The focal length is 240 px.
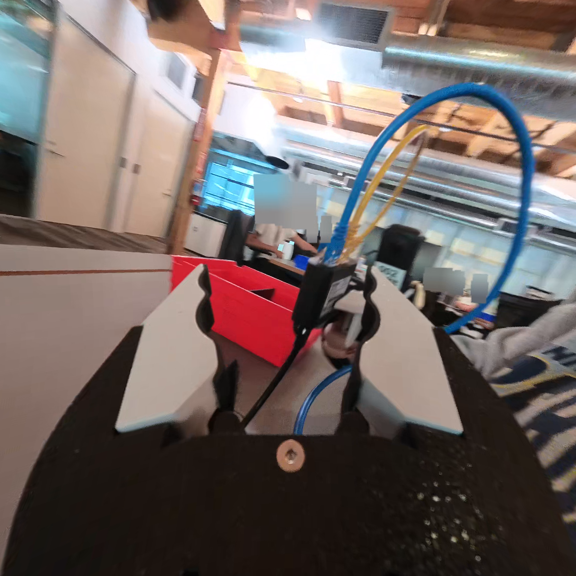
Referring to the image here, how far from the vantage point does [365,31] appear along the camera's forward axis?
81.08 inches

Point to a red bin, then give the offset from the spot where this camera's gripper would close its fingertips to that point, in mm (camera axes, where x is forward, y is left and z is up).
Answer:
(249, 314), offset (253, 65, -60)

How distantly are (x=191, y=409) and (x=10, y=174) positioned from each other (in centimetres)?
449.9

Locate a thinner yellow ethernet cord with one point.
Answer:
(383, 174)

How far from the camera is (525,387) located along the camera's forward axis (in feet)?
0.923

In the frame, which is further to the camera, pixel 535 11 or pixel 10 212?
pixel 10 212

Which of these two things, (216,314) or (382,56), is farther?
(382,56)

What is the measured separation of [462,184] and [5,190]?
687.6cm

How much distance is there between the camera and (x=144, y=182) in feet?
14.218

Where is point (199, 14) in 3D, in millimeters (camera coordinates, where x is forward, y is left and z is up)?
(3210, 1170, 3632)

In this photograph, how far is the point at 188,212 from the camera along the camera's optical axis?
3678 mm

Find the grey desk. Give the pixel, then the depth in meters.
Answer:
[78,311], 0.364 meters

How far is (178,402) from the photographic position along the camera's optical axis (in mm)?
63

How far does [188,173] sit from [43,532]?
4132 millimetres

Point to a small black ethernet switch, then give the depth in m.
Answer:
(314, 293), 0.171 m

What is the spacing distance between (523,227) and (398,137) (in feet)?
17.129

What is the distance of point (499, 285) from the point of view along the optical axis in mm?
183

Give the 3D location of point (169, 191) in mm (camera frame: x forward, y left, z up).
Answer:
(4915, 2401, 1968)

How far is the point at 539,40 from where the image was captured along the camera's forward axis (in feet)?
7.632

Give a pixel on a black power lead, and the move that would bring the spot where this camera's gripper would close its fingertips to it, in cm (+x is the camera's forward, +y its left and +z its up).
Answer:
(274,383), offset (5.0, 1.2, -9.5)

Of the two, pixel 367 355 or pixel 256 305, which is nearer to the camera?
pixel 367 355

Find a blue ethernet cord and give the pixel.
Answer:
(526, 174)

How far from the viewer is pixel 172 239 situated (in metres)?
3.711
